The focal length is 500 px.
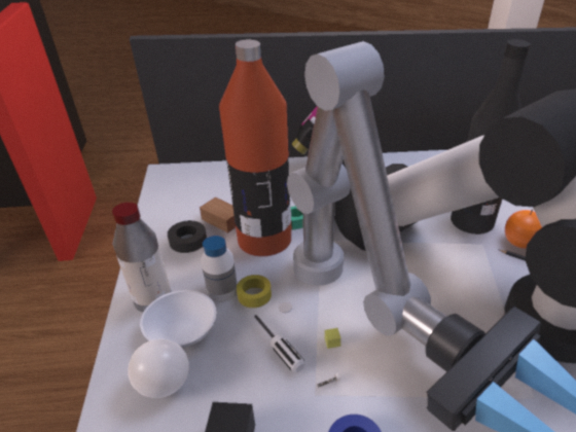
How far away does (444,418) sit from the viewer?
0.484m

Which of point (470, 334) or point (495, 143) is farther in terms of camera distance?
point (495, 143)

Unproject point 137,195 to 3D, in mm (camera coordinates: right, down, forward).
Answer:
(-614, -80, 2116)

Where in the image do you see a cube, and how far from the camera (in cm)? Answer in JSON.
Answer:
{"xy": [332, 337], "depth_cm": 62.6}

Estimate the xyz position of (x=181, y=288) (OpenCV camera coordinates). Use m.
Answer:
(-0.154, 0.106, 0.735)

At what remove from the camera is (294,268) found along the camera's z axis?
737 mm

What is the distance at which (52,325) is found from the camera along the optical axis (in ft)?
5.170

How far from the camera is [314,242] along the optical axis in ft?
2.274

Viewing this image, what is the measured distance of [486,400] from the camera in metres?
0.462

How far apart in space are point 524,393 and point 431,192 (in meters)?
0.279

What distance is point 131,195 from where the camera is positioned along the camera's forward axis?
83.37 inches

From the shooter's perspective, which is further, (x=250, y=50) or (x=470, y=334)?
(x=250, y=50)

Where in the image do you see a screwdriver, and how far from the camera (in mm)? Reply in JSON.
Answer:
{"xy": [284, 350], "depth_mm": 614}

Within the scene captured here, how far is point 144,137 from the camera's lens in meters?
2.511

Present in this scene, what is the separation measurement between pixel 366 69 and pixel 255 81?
0.172 metres

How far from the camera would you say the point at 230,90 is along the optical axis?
0.648 meters

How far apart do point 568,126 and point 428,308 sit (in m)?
0.250

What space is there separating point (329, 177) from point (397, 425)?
30.4cm
